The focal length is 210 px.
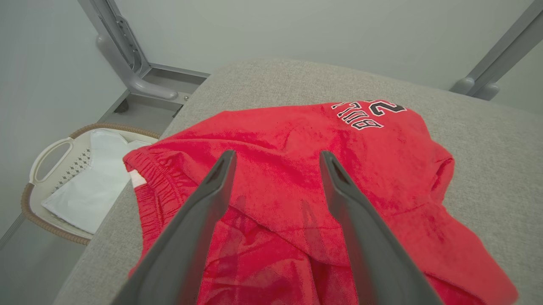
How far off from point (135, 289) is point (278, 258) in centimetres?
10.3

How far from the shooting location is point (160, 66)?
0.730 meters

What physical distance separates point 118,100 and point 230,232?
65.6 cm

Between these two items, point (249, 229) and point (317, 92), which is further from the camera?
point (317, 92)

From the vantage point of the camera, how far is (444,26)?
418mm

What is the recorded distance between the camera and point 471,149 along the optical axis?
0.204 meters

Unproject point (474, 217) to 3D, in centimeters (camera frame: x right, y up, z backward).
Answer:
(16.9, -5.9, -16.6)

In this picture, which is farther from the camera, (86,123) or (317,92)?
(86,123)

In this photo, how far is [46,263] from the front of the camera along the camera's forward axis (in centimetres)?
42.5

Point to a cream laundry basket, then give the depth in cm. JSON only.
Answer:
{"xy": [55, 157], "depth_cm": 45.6}

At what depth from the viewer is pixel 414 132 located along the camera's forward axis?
0.580ft

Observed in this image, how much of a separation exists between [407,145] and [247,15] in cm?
50.2

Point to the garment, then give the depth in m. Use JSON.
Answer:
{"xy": [297, 187], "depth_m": 0.165}

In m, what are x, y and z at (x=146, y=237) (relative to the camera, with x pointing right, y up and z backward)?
(-0.099, -0.073, -0.162)

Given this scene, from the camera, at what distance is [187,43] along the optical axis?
0.625m

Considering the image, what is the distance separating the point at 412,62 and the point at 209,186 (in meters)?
0.595

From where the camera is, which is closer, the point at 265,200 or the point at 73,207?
the point at 265,200

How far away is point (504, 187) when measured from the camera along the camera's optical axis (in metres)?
0.181

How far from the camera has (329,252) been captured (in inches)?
5.20
